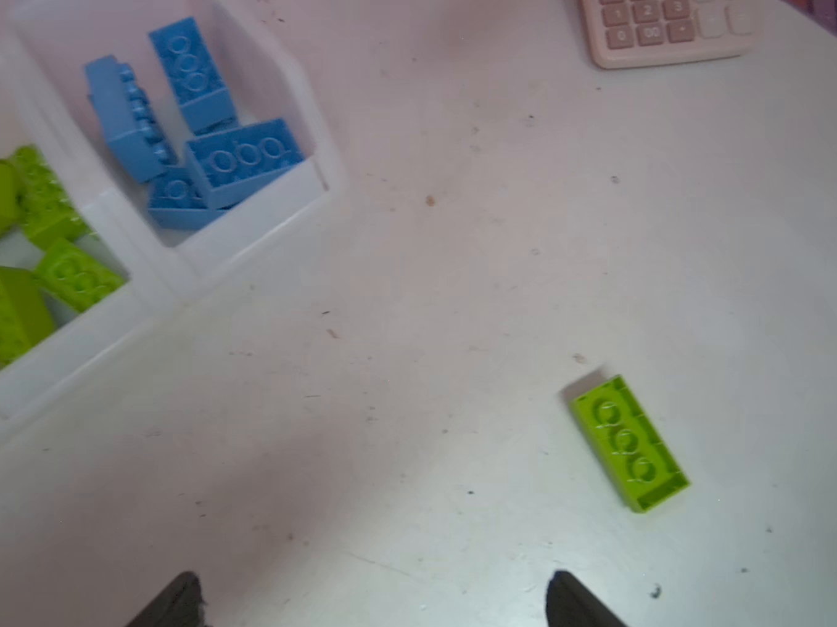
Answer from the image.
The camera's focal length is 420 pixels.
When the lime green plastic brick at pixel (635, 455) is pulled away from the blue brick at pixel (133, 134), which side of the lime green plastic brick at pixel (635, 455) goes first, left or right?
right
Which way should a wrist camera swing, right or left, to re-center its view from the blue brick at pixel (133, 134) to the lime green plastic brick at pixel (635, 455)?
right
